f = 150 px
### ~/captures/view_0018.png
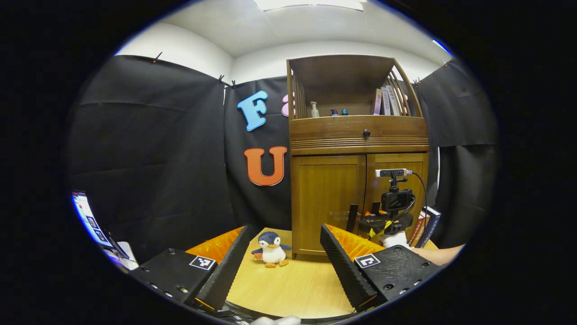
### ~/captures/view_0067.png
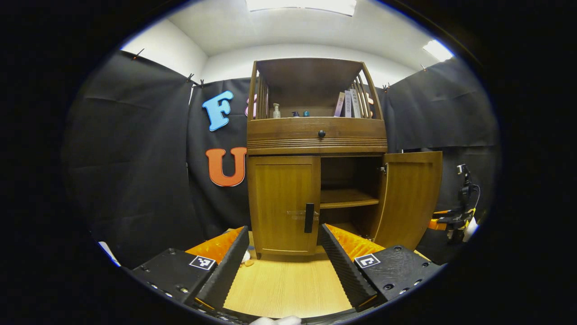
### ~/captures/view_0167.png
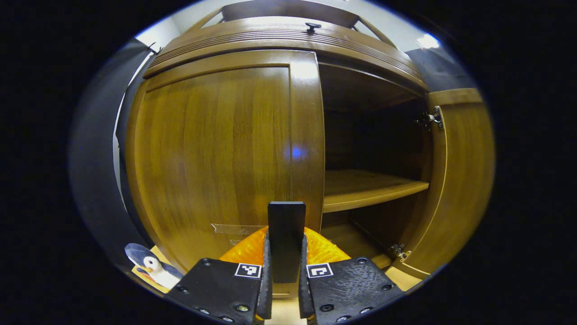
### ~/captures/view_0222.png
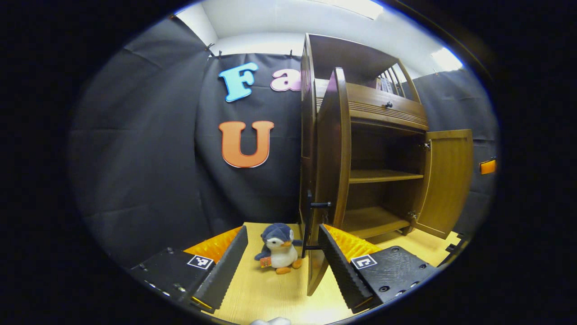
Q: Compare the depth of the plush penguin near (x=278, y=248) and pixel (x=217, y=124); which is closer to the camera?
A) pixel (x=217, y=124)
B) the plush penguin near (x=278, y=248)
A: B)
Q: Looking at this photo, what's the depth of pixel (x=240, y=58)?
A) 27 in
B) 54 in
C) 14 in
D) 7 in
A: A)
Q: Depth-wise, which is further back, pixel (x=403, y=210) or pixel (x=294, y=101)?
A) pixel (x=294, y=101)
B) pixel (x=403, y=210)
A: A)
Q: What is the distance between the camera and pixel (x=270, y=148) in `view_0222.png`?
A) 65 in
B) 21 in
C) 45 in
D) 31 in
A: D)
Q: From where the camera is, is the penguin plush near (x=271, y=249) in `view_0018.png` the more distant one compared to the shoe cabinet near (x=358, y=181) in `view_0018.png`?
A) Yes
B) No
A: A)
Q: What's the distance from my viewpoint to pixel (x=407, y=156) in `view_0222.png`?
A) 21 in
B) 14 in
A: A)
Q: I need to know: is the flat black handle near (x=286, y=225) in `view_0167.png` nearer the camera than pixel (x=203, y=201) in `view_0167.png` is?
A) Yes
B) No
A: A)
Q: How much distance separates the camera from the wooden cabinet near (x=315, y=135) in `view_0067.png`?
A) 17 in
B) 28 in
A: A)
